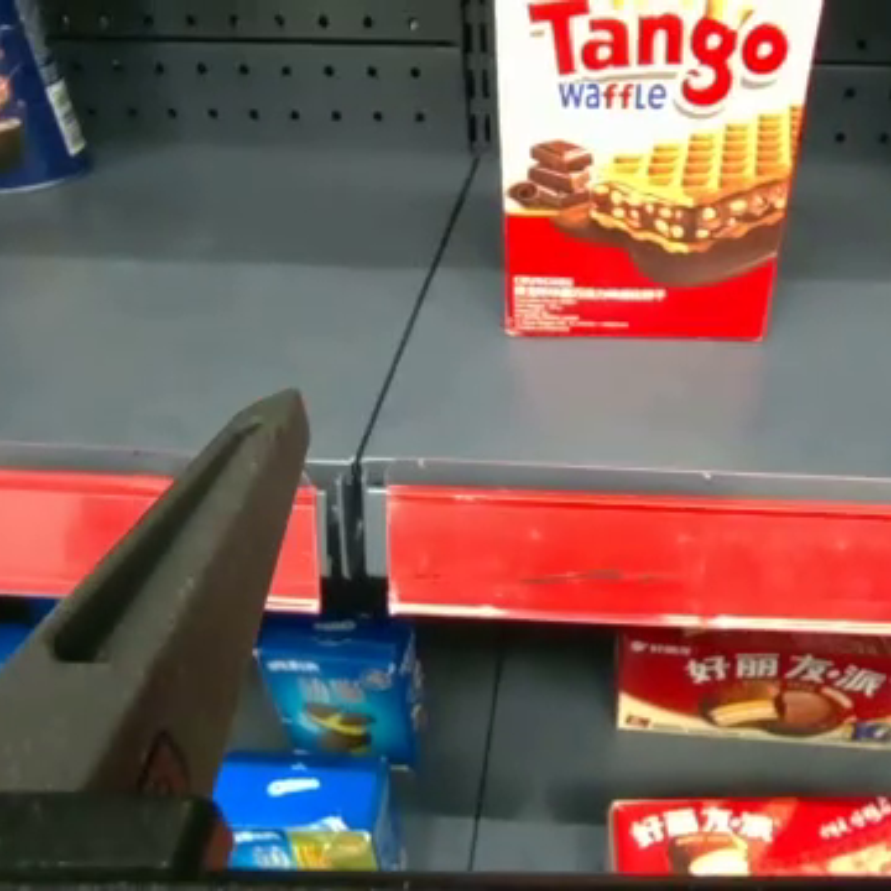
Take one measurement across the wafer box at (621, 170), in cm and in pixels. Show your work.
Real size ≈ 10.8 cm
Opposite edges: (501, 170), (795, 170)
Apparent size = 795 − 501 = 294 px
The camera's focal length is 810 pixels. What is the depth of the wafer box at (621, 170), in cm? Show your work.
Depth = focal length × real size / apparent size = 810 × 10.8 / 294 = 29.8 cm
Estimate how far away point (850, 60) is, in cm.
47.0
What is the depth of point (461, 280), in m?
0.363
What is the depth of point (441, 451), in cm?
26.7
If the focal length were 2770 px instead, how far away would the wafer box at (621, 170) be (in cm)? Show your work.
Depth = focal length × real size / apparent size = 2770 × 10.8 / 294 = 101.8 cm
